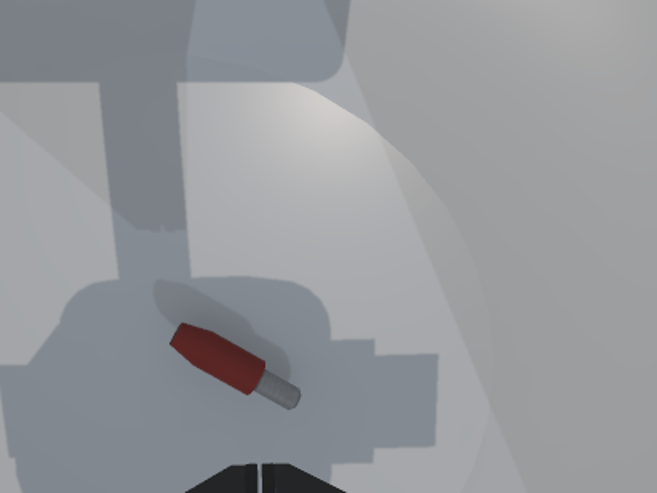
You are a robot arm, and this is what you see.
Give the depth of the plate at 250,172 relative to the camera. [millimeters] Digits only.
144

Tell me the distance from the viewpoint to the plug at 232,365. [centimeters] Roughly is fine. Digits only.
15

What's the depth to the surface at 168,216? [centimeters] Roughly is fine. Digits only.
15

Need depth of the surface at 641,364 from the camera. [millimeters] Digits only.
157

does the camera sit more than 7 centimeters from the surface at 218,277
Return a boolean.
true

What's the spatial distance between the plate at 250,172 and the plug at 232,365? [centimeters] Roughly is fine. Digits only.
4

